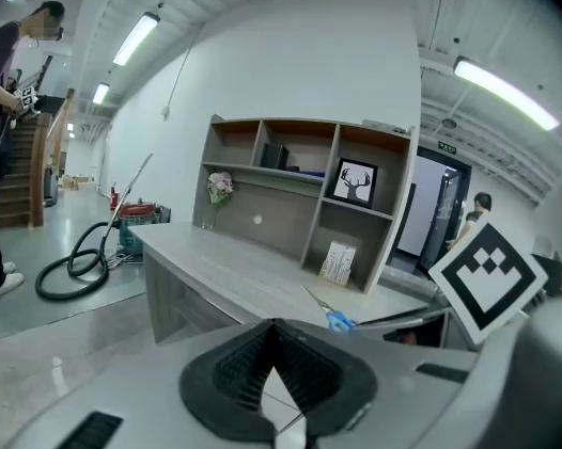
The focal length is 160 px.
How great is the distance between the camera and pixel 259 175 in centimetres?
76.5

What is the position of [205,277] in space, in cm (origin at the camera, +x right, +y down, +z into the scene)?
(-19.3, 13.5, 37.1)

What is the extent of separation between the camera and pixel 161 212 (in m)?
1.213

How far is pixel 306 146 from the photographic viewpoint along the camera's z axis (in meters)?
0.691

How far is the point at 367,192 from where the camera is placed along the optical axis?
0.548 metres

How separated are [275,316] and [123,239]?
4.524 feet

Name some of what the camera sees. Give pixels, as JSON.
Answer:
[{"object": "staircase", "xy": [35, 173]}]

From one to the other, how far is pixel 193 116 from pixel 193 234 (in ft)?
3.333

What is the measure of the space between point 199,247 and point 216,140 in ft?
1.960

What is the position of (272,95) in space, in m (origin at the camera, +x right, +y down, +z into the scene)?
(-0.032, -0.701, 0.757)

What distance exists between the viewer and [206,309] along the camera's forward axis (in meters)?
0.742

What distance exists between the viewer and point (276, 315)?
30.9 cm

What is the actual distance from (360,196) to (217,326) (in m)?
0.858

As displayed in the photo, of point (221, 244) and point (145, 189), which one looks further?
point (145, 189)

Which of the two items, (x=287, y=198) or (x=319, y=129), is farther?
(x=287, y=198)

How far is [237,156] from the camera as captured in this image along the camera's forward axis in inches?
32.18

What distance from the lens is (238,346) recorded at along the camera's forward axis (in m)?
0.064

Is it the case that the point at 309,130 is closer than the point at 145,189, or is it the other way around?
the point at 309,130
